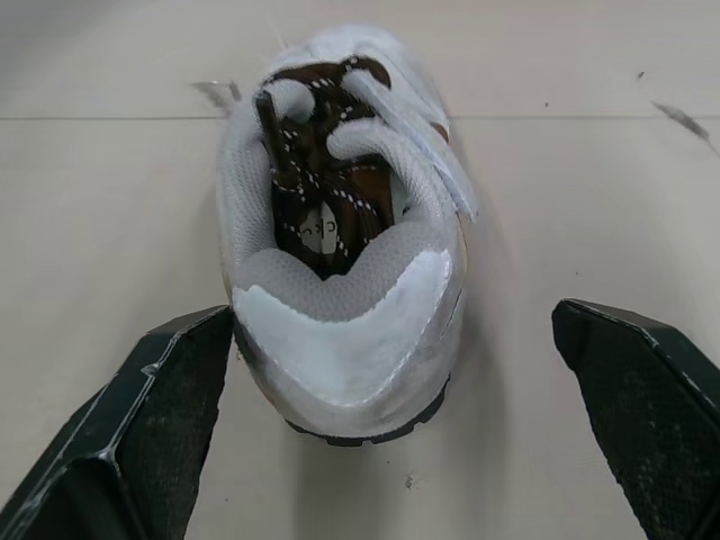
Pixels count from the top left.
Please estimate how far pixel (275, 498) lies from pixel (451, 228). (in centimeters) about 7.8 centimeters
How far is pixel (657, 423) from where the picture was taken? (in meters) about 0.068 meters
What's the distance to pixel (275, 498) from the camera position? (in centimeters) about 10.8 centimeters
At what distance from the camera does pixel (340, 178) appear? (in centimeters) about 10.6 centimeters
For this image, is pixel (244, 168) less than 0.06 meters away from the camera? no
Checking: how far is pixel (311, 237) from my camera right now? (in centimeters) about 10.9 centimeters
